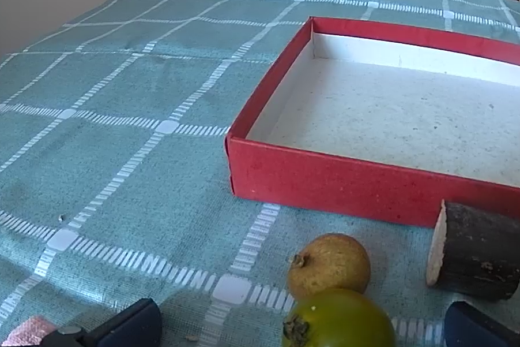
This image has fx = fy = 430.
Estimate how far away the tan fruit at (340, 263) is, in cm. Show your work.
Actual size ≈ 2.9 cm
Endpoints: (287, 271), (369, 260)
Apparent size = √((369 − 287)² + (271 − 260)²) = 83 px
Distance from the camera = focal length × actual size ÷ apparent size = 430 × 2.9 ÷ 83 = 15.0 cm
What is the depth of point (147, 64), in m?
0.334
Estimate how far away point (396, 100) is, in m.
0.280
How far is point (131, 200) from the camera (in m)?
0.206
